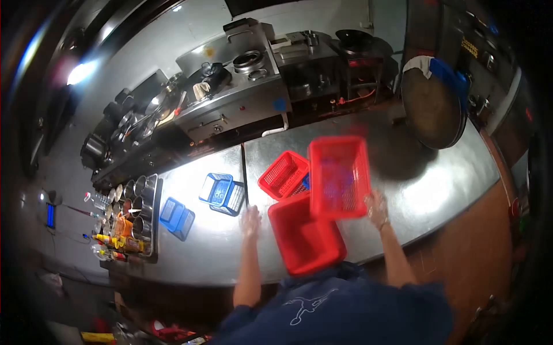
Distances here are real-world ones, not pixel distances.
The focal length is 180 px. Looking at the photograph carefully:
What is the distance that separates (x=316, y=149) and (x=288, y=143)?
0.399m

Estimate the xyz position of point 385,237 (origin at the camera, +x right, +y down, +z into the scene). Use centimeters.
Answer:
(30.9, 17.0, 39.1)

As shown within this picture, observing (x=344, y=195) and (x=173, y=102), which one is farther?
(x=173, y=102)

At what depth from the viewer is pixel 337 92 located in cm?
175.1

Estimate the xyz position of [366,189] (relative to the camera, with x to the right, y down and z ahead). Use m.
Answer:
(0.291, 0.043, 0.498)

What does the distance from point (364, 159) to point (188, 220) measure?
3.012 feet

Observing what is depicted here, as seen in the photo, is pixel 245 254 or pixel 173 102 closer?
pixel 245 254

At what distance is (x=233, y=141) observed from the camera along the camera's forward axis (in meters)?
2.016

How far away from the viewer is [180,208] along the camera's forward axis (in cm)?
92.4

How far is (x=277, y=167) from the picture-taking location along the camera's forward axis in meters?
0.849

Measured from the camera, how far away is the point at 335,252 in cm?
52.9

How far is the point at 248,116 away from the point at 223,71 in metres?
0.662

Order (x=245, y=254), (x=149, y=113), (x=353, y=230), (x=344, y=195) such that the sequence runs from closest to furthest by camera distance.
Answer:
(x=245, y=254) < (x=344, y=195) < (x=353, y=230) < (x=149, y=113)

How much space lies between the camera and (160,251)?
0.874 metres

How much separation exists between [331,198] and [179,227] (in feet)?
2.742

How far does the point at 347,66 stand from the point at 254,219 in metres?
1.779

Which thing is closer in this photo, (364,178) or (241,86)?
(364,178)

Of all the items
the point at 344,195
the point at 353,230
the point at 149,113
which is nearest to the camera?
the point at 344,195

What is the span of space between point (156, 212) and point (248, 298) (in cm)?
94.5

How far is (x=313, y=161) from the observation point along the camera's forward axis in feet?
1.923

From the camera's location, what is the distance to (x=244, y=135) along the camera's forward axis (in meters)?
1.967

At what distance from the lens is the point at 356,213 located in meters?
0.556

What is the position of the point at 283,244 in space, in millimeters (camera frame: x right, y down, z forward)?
(37, 247, 600)
